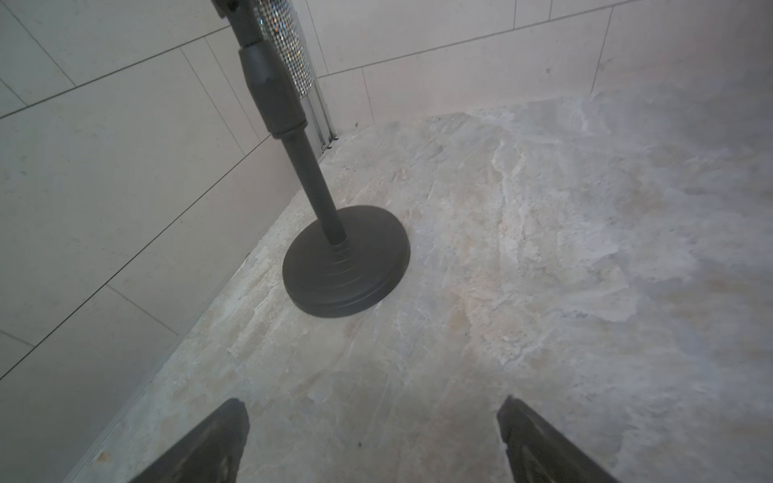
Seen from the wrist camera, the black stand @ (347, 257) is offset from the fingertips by 23 millimeters to the left.
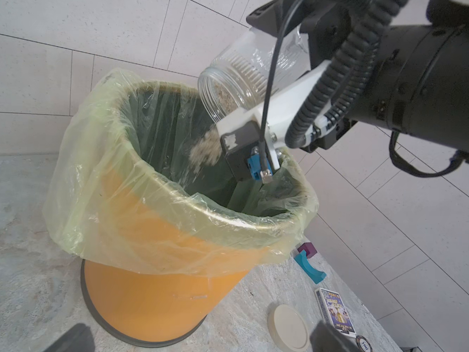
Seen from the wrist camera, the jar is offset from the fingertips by 24 millimeters to the right.
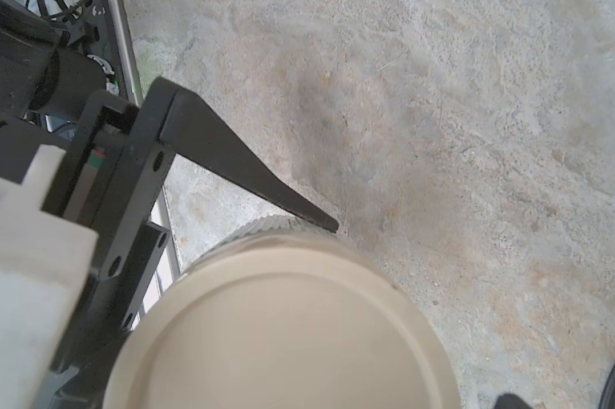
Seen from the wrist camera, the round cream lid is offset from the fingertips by 6 millimeters to the left.
